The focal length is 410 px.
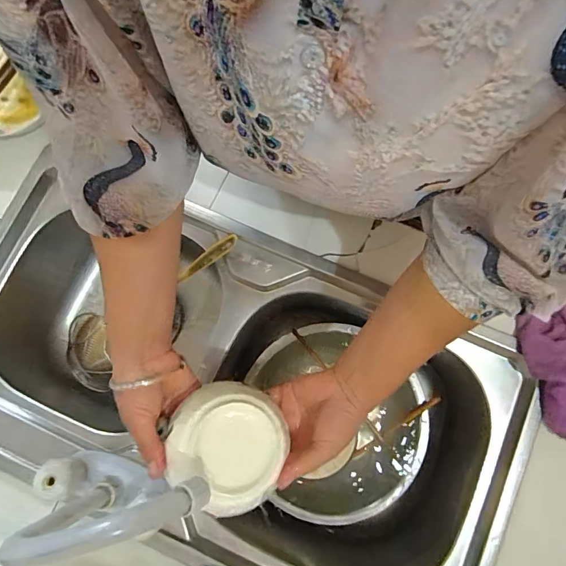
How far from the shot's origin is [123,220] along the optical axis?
0.359 metres

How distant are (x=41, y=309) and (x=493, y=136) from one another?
0.663 meters

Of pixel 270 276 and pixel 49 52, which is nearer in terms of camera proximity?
pixel 49 52

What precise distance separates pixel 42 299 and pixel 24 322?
0.137ft

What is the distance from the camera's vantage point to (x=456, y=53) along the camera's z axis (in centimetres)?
17.5

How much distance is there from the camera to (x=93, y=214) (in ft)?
1.175

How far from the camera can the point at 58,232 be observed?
25.59 inches

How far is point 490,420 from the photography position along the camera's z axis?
1.703 feet

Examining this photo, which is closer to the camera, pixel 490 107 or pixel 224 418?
pixel 490 107

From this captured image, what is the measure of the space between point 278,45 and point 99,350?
1.800 ft

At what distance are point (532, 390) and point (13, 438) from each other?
65.1cm

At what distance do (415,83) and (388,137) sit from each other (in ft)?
0.122

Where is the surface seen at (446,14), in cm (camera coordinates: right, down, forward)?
(6.6, -10.8, 16.0)

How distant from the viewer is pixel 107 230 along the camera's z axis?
1.181 ft

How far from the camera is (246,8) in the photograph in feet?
0.616

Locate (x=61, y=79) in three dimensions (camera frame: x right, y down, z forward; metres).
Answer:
(-0.141, -0.131, 0.271)

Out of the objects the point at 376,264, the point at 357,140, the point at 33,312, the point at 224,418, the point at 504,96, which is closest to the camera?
the point at 504,96

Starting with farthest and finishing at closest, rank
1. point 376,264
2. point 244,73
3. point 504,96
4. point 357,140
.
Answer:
point 376,264
point 357,140
point 244,73
point 504,96

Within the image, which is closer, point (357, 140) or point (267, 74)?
point (267, 74)

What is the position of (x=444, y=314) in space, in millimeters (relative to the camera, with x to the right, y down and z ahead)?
(137, 26, 339)

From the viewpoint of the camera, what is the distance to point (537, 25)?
0.159m

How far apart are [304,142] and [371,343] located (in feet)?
0.675

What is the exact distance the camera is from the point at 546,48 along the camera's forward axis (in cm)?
16.5
